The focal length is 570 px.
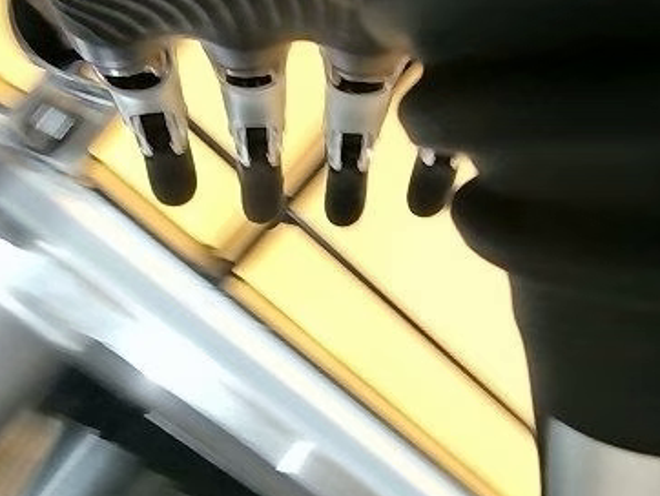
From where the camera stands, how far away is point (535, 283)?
2.61 inches

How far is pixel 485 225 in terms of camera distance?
0.068 m

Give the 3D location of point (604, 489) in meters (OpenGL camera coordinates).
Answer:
(0.035, -0.031, -0.073)

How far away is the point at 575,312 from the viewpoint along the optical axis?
0.065 meters

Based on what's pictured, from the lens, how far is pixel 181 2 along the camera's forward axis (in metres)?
0.086

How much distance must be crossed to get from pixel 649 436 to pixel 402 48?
52mm

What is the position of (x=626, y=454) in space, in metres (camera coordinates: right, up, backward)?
(0.035, -0.025, -0.069)

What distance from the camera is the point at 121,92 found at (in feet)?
0.451

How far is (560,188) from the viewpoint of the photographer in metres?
0.061

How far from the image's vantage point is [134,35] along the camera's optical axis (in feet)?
0.316

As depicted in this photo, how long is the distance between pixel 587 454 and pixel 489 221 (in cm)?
3.3

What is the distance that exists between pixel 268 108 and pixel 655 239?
0.406 feet

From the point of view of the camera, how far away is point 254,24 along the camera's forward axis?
88 millimetres

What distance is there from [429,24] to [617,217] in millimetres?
26

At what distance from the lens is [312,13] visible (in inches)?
3.31

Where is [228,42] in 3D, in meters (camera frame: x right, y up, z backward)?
(-0.016, 0.031, -0.092)

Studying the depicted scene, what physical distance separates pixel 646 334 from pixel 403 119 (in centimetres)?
3.5
